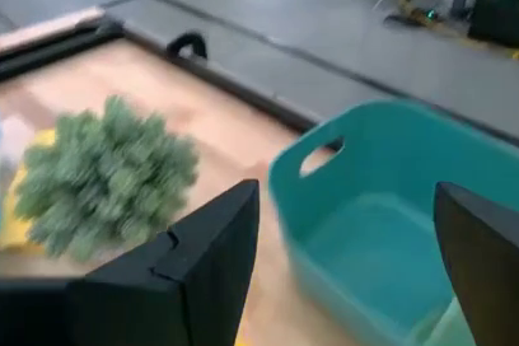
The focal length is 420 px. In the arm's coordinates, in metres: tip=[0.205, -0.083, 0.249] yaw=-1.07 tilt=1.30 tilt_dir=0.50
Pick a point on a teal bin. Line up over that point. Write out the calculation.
Teal bin: pixel (355, 206)
Where the gripper would land: below the picture
Error right in the picture ≈ 0.039 m
Error up in the picture ≈ 0.238 m
Picture right, in the arm's axes = (cos(yaw), sin(yaw)) = (cos(-1.07), sin(-1.07)) = (0.480, -0.877)
Picture up, in the arm's axes = (-sin(yaw), cos(yaw)) = (0.877, 0.480)
Move = error right × picture right + error up × picture up = 0.039 × (0.480, -0.877) + 0.238 × (0.877, 0.480) = (0.227, 0.080) m
Goal = tip + move = (0.205, -0.083) + (0.227, 0.080) = (0.432, -0.003) m
Length of the move = √(0.227² + 0.080²) = 0.241 m
Already lined up (within 0.02 m)? 0.241 ≥ 0.02, so no
